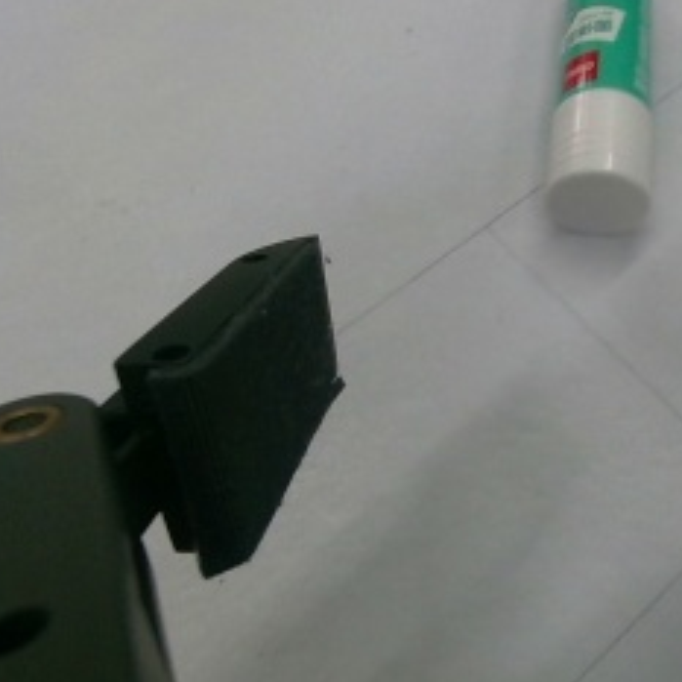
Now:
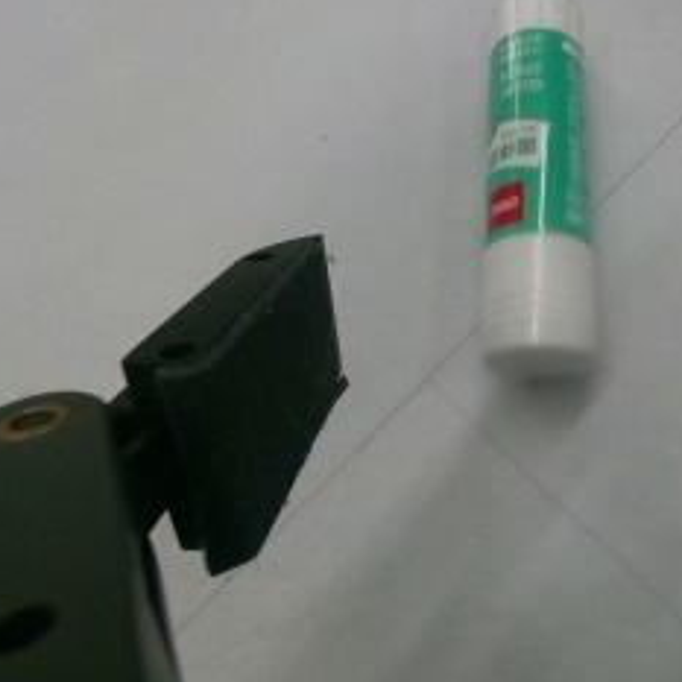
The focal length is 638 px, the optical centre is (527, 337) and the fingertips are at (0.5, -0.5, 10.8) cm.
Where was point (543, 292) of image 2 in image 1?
[610, 133]
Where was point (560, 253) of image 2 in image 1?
[626, 107]
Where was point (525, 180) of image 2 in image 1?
[601, 50]
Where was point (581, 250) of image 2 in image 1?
[642, 111]
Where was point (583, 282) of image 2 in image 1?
[644, 133]
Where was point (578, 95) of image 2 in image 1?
[648, 0]
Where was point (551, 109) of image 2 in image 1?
[626, 3]
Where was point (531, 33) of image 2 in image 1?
out of view
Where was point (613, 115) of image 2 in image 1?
[670, 40]
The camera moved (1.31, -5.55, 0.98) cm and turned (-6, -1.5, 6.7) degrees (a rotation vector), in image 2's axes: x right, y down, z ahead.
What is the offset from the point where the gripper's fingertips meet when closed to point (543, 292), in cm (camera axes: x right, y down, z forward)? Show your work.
In image 1: (610, 133)
Lens distortion: small
Without the rotation = (610, 133) rotated by (6, 1.5, -6.7) degrees = (601, 46)
Parallax in y = 46 - 292 = -246 px
Pixels from centre = 46 - 337 = -291 px
Depth = (focal length * move down - pixels from centre * move ahead) / parallax = (638 * (-5.55) - (-291) * 0.98) / (-246) = (-3540.9 - (-285.18)) / (-246) = -3255.72 / (-246) = 13.2 cm
Right of the camera = (x - centre x) * depth / focal length = (543 - 527) * 13.2 / 638 = 0.3 cm
Down from the camera = (y - centre y) * depth / focal length = (292 - 337) * 13.2 / 638 = -0.9 cm
From the fingertips = (right, down, depth) - fingertips = (0.3, -0.9, 13.2) - (0.5, -0.5, 10.8) = (-0.2, -0.4, 2.4) cm
Between the fingers? no
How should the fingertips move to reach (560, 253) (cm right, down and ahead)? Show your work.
In image 1: (626, 107)
Lens distortion: small
Without the rotation = (626, 107) rotated by (6, 1.5, -6.7) degrees = (615, 16)
Parallax in y = 16 - 253 = -237 px
Pixels from centre = 16 - 337 = -321 px
Depth = (focal length * move down - pixels from centre * move ahead) / parallax = (638 * (-5.55) - (-321) * 0.98) / (-237) = (-3540.9 - (-314.58)) / (-237) = -3226.32 / (-237) = 13.6 cm
Right of the camera = (x - centre x) * depth / focal length = (560 - 527) * 13.6 / 638 = 0.7 cm
Down from the camera = (y - centre y) * depth / focal length = (253 - 337) * 13.6 / 638 = -1.8 cm
From the fingertips = (right, down, depth) - fingertips = (0.7, -1.8, 13.6) - (0.5, -0.5, 10.8) = (0.2, -1.3, 2.8) cm
Between the fingers? no
